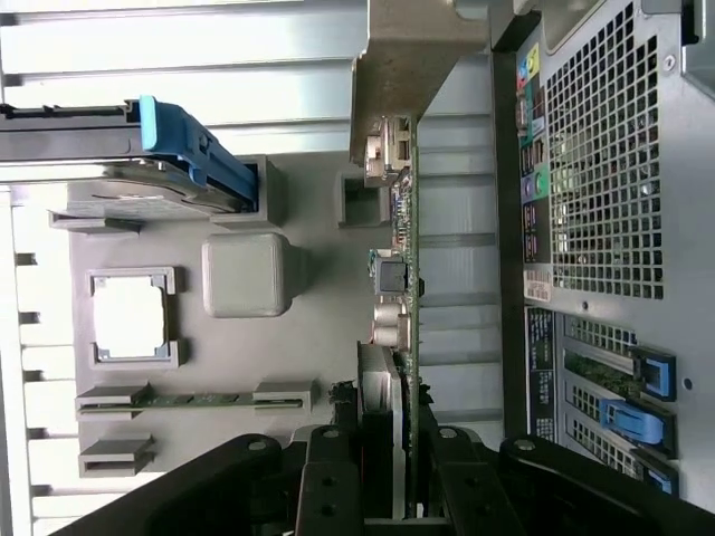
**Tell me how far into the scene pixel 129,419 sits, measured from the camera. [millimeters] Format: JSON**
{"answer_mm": 267}

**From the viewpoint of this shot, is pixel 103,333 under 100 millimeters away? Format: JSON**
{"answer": false}

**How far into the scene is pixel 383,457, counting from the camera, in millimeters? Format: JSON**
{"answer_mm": 117}

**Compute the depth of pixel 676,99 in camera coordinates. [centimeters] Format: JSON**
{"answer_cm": 14.1}

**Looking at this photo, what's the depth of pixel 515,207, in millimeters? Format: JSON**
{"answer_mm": 276}

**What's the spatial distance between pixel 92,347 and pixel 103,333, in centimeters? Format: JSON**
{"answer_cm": 1.3}

